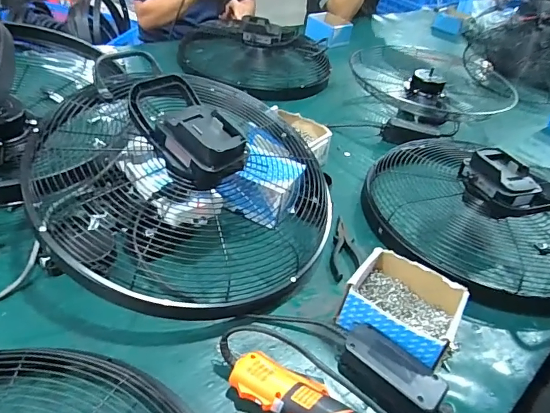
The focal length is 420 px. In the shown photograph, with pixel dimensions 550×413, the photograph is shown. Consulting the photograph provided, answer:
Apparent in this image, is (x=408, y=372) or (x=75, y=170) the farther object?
(x=75, y=170)

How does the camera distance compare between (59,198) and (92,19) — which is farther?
(92,19)

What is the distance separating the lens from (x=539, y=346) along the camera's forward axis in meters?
0.58

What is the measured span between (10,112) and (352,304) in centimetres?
62.6

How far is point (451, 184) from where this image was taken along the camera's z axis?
0.77 meters

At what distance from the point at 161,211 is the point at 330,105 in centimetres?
66.5

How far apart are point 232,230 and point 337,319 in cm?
21.2

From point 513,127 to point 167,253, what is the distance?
0.96 m

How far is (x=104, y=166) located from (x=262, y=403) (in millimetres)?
409

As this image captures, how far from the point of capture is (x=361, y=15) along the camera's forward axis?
1.77 meters

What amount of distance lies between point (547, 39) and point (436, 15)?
0.54 meters

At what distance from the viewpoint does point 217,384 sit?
18.71 inches

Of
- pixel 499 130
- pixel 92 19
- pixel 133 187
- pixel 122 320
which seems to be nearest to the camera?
pixel 122 320

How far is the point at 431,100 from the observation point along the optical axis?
1106 millimetres

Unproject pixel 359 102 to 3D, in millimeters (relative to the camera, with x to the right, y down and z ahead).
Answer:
(226, -276, 1115)

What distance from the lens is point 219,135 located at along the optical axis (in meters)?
0.59

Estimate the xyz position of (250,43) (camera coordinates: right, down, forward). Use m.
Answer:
(-0.068, -0.450, 1.159)

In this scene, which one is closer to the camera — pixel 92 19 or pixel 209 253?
pixel 209 253

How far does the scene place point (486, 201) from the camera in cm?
70.6

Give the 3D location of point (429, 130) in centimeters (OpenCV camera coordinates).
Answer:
(36.7, -18.0, 99.1)

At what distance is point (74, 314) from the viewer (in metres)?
0.53

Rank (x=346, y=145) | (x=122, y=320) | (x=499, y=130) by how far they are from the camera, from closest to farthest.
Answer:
(x=122, y=320) < (x=346, y=145) < (x=499, y=130)

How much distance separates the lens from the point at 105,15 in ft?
7.03
